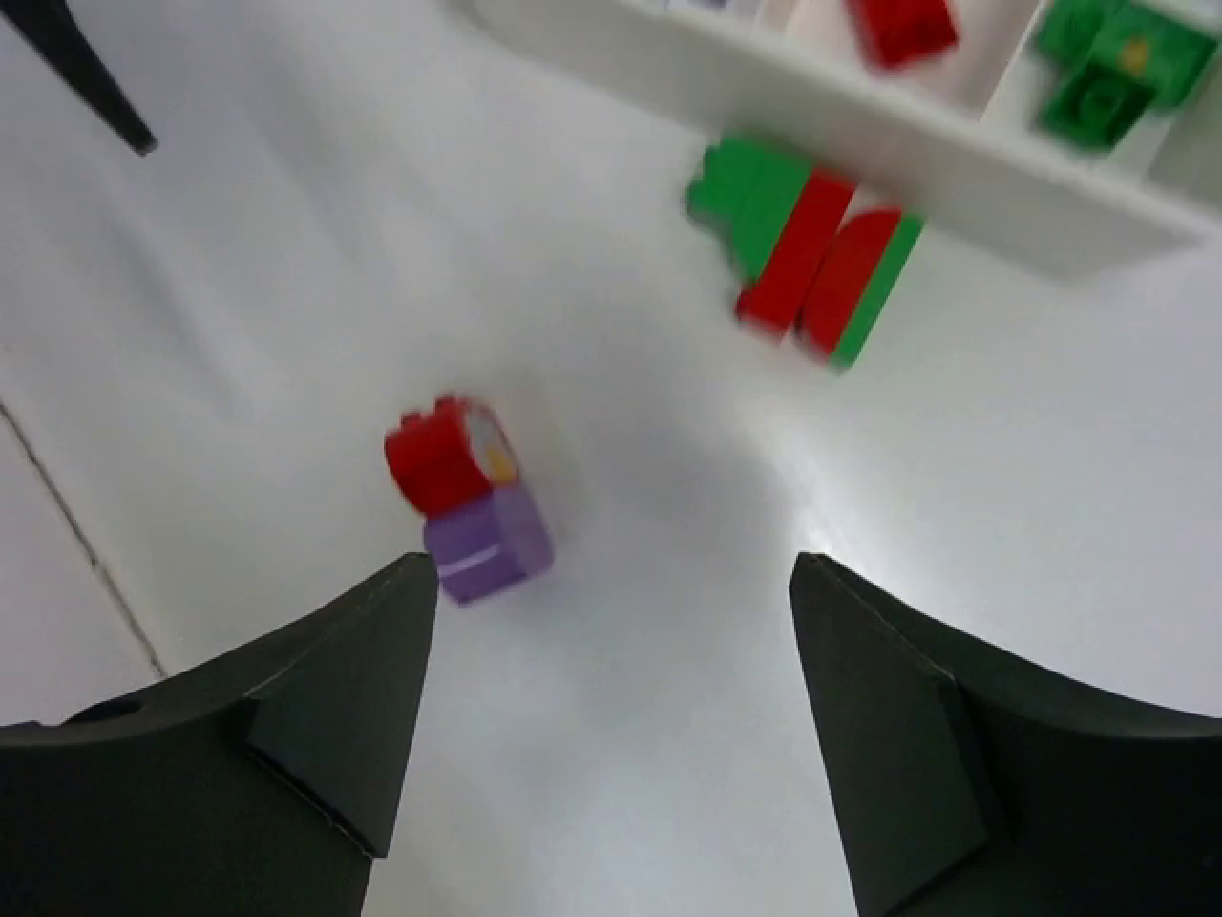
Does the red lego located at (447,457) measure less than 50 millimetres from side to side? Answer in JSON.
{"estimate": true}
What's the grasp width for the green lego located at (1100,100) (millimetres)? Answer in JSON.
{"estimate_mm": 31}
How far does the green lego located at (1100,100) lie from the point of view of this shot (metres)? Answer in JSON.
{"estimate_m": 0.289}
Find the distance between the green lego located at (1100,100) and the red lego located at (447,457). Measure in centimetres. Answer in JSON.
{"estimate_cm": 28.8}
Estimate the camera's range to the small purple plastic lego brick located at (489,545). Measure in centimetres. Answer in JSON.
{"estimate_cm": 28.0}
